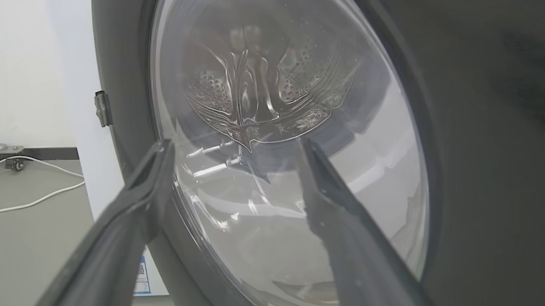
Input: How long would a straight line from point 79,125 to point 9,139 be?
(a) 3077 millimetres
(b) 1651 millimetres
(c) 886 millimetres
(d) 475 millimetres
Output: (c) 886 millimetres
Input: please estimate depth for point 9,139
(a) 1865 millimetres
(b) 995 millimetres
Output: (b) 995 millimetres
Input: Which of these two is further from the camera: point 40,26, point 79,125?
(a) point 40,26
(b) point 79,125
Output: (a) point 40,26
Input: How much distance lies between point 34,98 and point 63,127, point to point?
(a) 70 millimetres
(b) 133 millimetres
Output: (b) 133 millimetres
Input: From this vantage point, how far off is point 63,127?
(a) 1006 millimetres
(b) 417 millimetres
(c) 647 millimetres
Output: (a) 1006 millimetres
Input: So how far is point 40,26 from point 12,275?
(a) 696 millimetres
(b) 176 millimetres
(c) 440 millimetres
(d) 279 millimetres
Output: (a) 696 millimetres
